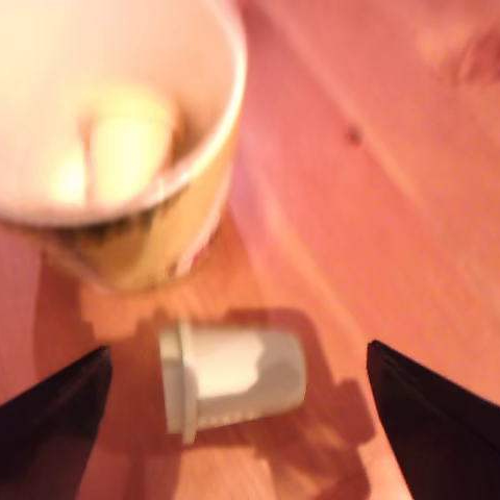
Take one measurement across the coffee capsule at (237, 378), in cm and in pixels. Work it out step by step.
Real span ≈ 4.5 cm
Edges: (163, 385), (306, 372)
Apparent span = √((306 - 163)² + (385 - 372)²) = 144 px
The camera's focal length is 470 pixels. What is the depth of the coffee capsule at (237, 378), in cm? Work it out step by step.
Depth = focal length · real span / apparent span = 470 · 4.5 / 144 = 14.7 cm
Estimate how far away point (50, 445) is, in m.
0.09
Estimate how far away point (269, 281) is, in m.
0.18
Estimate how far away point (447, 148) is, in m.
0.20
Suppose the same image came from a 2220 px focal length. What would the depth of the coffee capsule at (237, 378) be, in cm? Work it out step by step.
Depth = focal length · real span / apparent span = 2220 · 4.5 / 144 = 69.4 cm
